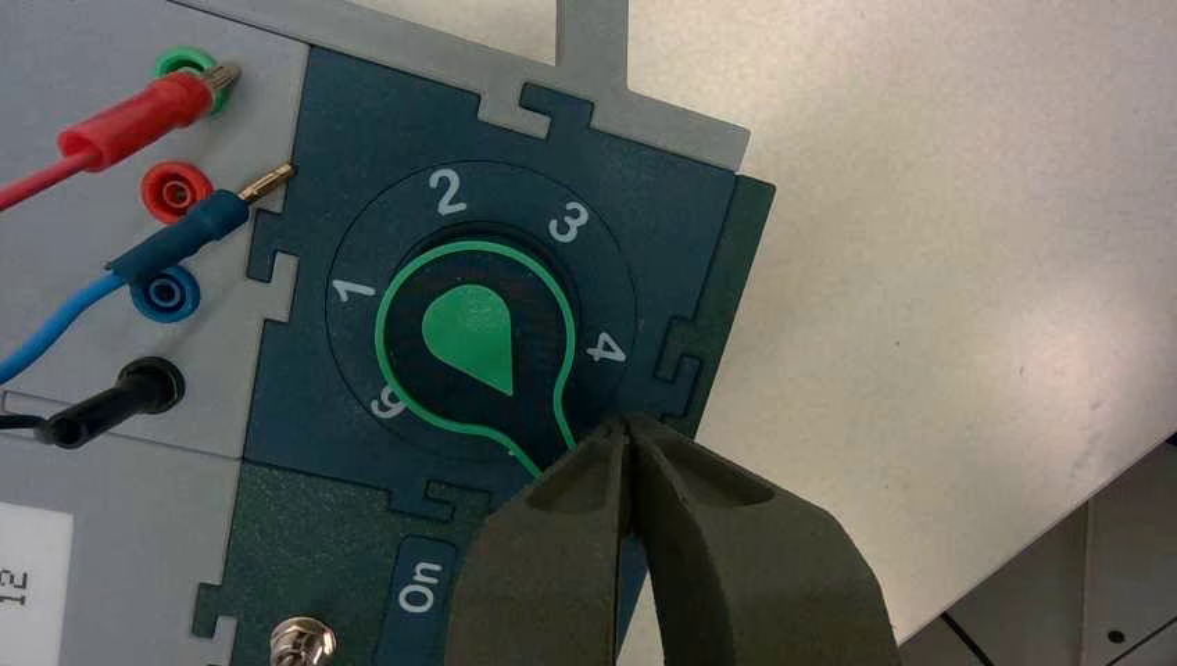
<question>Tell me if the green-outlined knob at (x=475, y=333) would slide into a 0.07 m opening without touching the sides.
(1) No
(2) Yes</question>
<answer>(2) Yes</answer>
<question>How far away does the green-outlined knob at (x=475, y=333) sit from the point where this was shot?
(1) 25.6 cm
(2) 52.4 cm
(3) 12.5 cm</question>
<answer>(3) 12.5 cm</answer>
